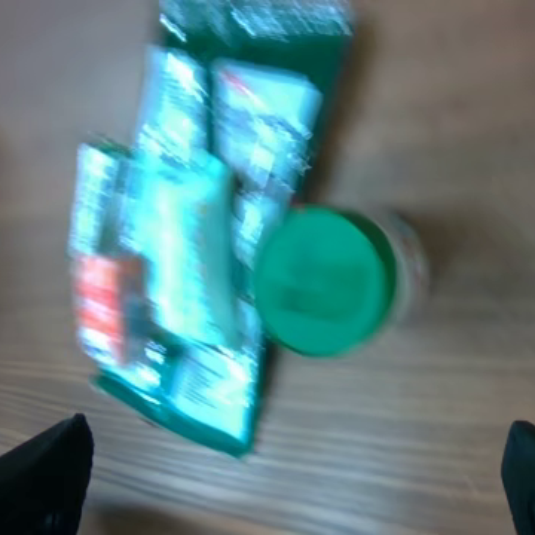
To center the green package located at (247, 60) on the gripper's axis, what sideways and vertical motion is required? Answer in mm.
left: 30 / up: 64
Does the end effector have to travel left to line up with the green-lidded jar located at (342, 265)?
no
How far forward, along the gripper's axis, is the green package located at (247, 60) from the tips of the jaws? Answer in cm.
22.7
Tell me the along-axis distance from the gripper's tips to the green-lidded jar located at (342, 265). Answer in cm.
11.1
